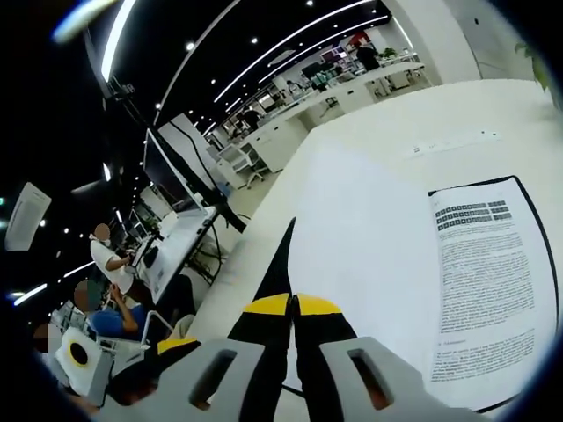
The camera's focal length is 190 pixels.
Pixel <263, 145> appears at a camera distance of 2637 millimeters.
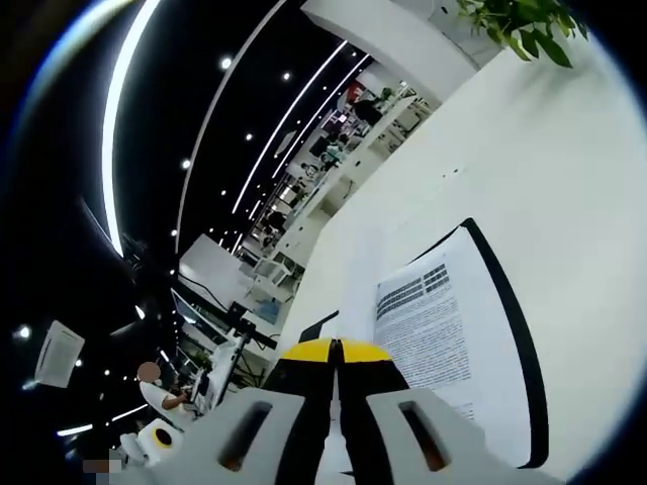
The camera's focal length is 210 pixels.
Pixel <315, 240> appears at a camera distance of 2780 millimeters.
